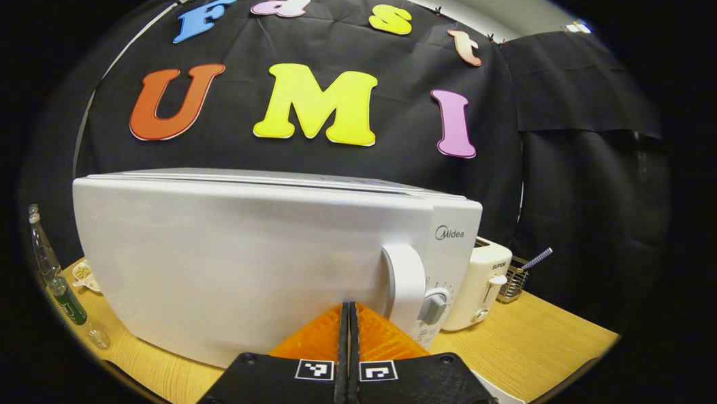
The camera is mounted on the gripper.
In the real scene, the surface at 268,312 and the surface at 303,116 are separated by 57cm, point to point.
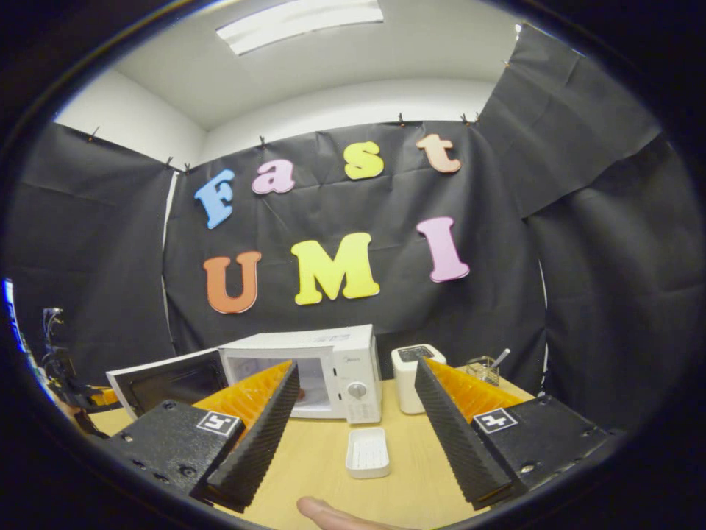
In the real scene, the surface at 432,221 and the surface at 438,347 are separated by 60cm, point to point.
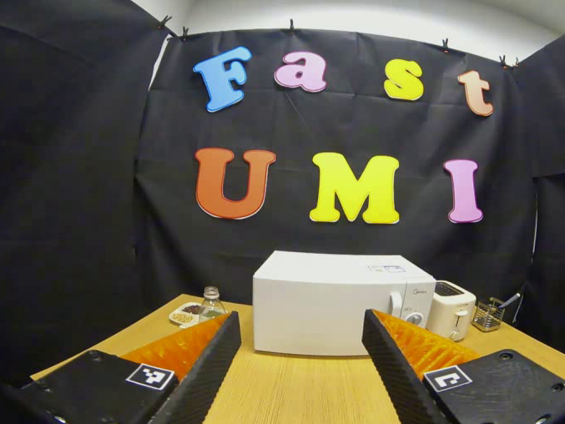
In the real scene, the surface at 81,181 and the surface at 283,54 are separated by 100cm, point to point.
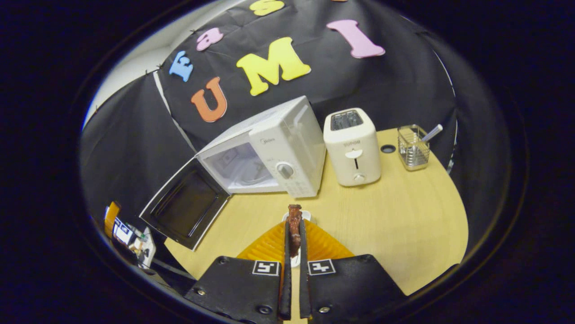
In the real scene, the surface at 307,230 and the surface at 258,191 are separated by 41cm, point to point.
